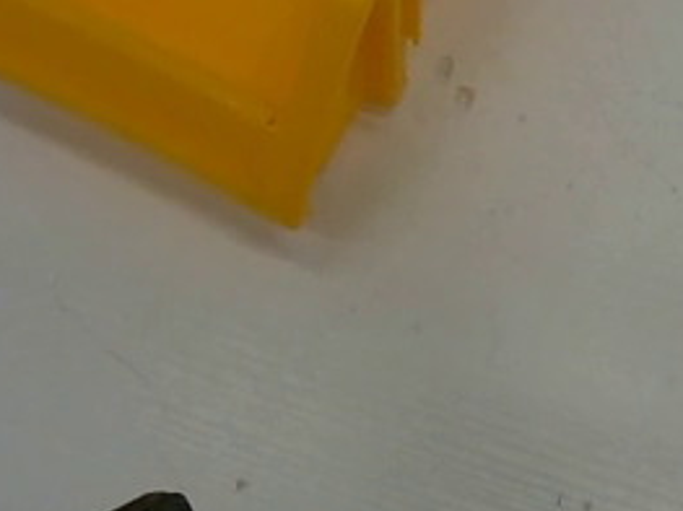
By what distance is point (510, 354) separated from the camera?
0.287 metres

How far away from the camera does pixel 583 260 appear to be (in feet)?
0.968

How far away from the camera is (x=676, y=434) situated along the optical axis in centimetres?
27.5

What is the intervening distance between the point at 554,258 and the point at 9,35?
0.510 ft

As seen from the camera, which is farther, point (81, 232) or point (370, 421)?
point (81, 232)

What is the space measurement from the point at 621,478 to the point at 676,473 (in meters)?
0.016

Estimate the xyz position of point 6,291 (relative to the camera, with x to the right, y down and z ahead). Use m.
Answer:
(-0.091, 0.011, 0.304)

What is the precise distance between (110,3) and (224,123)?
8.1 cm

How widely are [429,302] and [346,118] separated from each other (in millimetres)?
57

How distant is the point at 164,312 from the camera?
0.980 ft

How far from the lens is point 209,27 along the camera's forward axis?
12.87 inches

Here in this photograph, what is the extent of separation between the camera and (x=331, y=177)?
309 millimetres

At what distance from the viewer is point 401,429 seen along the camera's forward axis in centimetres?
28.2

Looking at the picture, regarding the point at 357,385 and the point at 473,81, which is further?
the point at 473,81

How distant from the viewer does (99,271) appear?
0.999 feet

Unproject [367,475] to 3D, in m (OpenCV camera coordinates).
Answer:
(0.007, 0.061, 0.279)

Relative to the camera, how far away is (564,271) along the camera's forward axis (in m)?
0.294

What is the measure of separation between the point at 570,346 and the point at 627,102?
0.081m

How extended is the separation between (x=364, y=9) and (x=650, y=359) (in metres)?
0.125

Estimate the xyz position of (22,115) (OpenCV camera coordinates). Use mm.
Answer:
(-90, -39, 322)
